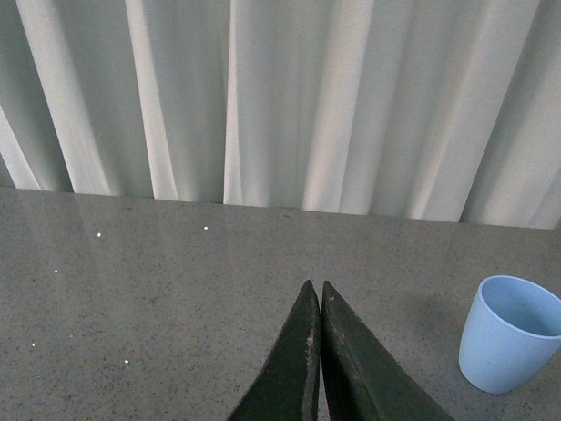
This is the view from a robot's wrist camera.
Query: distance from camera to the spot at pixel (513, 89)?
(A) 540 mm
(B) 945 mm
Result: (A) 540 mm
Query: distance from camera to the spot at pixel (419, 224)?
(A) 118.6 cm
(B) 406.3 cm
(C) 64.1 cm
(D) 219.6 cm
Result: (C) 64.1 cm
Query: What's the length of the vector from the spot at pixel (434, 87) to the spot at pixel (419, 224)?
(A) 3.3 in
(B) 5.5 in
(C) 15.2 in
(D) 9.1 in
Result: (D) 9.1 in
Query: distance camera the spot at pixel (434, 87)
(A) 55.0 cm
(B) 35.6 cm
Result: (A) 55.0 cm
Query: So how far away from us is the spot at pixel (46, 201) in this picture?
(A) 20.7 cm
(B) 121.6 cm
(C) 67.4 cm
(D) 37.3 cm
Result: (C) 67.4 cm
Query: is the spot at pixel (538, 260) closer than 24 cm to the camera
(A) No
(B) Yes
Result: (A) No
